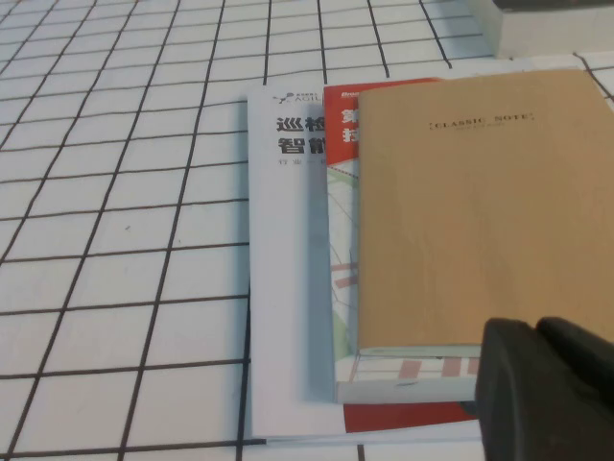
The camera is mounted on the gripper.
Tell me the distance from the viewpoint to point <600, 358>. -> It's about 9.5 centimeters away.
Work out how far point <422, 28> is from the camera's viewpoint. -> 54.3 centimeters, roughly.
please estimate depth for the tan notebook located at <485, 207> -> I'd estimate 30.4 centimeters.
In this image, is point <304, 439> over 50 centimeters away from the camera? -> no
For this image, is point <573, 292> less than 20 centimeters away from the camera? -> no
